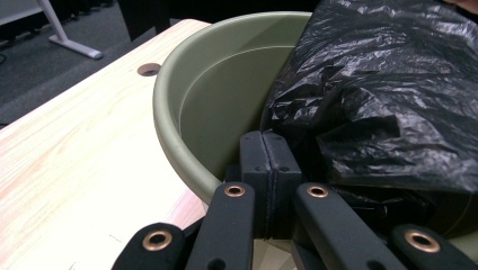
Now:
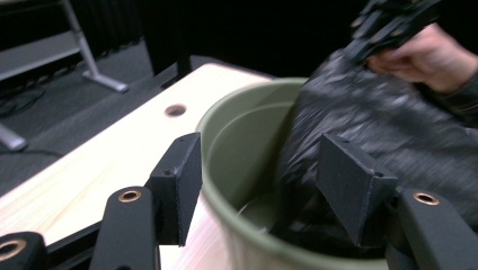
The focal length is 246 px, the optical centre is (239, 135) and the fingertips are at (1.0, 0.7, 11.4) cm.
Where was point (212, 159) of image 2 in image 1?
[187, 112]
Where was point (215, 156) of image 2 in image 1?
[190, 108]
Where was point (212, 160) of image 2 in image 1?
[185, 112]
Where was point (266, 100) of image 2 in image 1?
[259, 40]
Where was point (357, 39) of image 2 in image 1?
out of view
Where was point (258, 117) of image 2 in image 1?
[249, 62]
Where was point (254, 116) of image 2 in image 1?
[243, 60]
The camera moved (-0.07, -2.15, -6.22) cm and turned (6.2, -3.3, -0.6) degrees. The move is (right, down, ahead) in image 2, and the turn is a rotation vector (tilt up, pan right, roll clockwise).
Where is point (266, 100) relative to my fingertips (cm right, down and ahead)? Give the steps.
In image 1: (259, 40)
Lens distortion: small
Without the rotation = (259, 40) rotated by (-6.2, 3.3, 0.6) degrees = (273, 69)
Disparity in y = 69 - 100 = -31 px
Pixels from centre = 69 - 135 = -66 px
Depth = (focal length · move down - pixels from centre · move ahead) / disparity = (246 · (-2.15) - (-66) · (-6.22)) / (-31) = (-528.9 - 410.52) / (-31) = -939.42 / (-31) = 30.3 cm
Right of the camera = (x - centre x) · depth / focal length = (266 - 239) · 30.3 / 246 = 3.3 cm
Down from the camera = (y - centre y) · depth / focal length = (100 - 135) · 30.3 / 246 = -4.3 cm
From the fingertips = (right, down, depth) - fingertips = (3.3, -4.3, 30.3) - (1.0, 0.7, 11.4) = (2.3, -5.0, 18.9) cm
Between the fingers? no
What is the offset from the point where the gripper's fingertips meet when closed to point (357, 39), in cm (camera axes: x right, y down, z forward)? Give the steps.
In image 1: out of view, so can't triangulate
Estimated depth ≈ 28.8 cm
Right of the camera ≈ 14.1 cm
Down from the camera ≈ -11.3 cm
From the fingertips = (right, down, depth) - fingertips = (14.1, -11.3, 28.8) - (1.0, 0.7, 11.4) = (13.1, -12.0, 17.4) cm
Between the fingers? no
